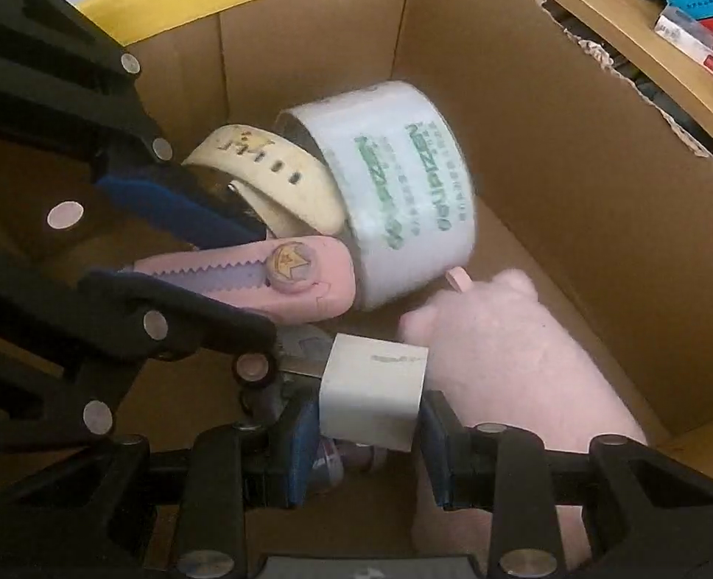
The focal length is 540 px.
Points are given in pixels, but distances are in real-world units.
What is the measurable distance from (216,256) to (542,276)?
0.155 m

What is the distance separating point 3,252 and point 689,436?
23.9cm

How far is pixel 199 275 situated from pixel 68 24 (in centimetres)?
8.1

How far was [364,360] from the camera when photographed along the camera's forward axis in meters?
0.147

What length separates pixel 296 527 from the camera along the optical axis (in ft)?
0.628

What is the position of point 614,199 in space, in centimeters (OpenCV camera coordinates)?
(9.5, -3.3, 18.4)

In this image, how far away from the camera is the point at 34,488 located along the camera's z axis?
76mm

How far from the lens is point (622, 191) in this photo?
0.590 feet

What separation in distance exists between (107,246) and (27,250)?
0.039 meters

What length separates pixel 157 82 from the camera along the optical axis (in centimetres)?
19.2

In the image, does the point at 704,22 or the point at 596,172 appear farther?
the point at 704,22

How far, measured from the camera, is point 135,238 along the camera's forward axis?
239 mm

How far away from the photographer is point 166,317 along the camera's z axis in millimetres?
123

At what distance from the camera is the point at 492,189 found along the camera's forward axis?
25.2cm

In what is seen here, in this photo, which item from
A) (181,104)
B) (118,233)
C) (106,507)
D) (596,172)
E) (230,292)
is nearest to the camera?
(106,507)

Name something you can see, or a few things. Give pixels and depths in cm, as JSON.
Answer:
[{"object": "pink plush pig", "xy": [521, 366], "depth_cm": 15.8}, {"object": "white cube-shaped plug charger", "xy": [372, 400], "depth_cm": 13.9}]

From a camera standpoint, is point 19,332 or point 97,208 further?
point 97,208

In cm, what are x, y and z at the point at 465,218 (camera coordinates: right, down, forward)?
(3.6, -2.4, 18.2)
